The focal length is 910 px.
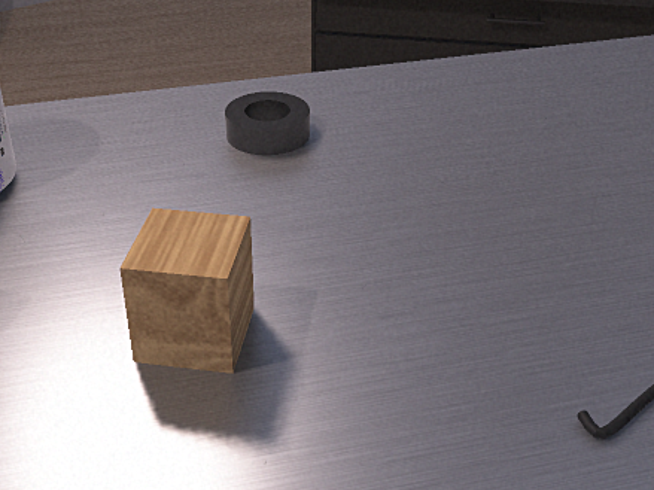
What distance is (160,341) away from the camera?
1.436 ft

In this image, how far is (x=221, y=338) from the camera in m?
0.431

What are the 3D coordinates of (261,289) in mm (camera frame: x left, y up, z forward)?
(36, -24, 497)

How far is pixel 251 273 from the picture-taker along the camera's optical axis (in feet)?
1.528

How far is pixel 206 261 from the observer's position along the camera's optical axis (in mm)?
420

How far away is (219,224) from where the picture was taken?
1.458ft

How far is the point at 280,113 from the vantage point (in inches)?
25.39

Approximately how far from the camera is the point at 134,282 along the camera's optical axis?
41.8cm

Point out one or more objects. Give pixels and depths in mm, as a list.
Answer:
- block [189, 289]: 416 mm

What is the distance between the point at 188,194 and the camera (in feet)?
1.884

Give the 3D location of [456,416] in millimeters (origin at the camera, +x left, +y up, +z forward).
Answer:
(-59, -79, 423)
